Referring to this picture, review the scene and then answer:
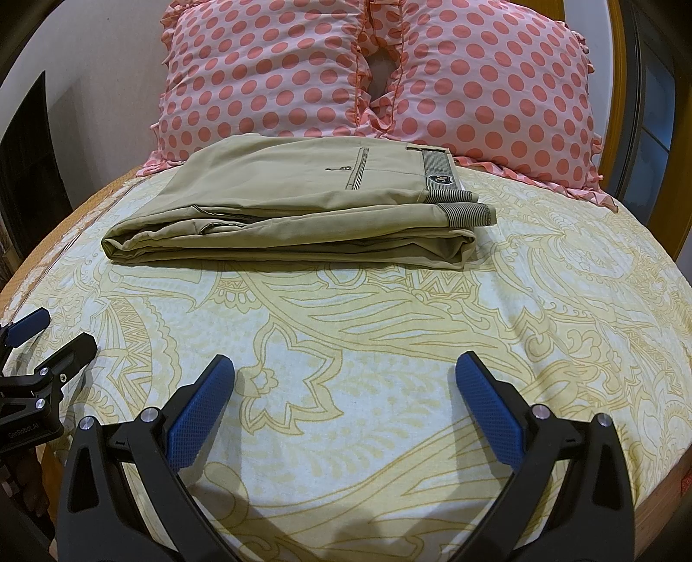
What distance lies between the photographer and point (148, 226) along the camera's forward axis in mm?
164

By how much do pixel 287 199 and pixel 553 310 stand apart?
0.611 ft

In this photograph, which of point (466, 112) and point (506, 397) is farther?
point (466, 112)

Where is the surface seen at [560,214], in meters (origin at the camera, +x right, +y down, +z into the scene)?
(0.264, -0.084, 0.243)

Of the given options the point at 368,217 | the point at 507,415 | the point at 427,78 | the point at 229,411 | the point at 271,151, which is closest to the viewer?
the point at 507,415

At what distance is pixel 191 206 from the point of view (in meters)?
0.15

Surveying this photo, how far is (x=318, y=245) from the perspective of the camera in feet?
0.54

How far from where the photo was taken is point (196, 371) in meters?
0.11

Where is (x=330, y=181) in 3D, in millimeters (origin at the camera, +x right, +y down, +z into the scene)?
(-14, -85, 216)

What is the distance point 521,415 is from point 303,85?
18.21 inches

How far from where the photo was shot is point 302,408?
0.10 m

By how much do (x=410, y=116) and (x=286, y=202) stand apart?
30.7 centimetres

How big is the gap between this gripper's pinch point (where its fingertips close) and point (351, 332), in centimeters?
1.2

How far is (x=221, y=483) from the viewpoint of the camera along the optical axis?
0.244 ft

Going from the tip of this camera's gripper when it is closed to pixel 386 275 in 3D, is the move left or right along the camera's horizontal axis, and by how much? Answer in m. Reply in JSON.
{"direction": "right", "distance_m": 0.023}

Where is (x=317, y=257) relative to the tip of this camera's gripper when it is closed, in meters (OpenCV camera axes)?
(-0.019, -0.052, 0.037)

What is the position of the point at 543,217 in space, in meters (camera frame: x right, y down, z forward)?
(0.218, -0.072, 0.230)

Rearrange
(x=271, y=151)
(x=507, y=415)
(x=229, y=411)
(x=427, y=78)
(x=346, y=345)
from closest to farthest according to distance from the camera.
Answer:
(x=507, y=415) < (x=229, y=411) < (x=346, y=345) < (x=271, y=151) < (x=427, y=78)

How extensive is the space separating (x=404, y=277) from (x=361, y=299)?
0.106 feet

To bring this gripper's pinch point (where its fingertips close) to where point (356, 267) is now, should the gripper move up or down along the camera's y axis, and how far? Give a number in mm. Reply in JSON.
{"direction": "up", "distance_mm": 46}

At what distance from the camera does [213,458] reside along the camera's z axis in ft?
0.27

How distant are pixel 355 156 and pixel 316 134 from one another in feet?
0.48

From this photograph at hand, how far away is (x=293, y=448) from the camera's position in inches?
3.50

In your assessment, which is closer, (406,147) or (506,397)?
(506,397)

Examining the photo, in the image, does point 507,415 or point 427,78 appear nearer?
point 507,415

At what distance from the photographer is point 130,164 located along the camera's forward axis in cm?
55.2

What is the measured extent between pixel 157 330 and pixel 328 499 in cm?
12.8
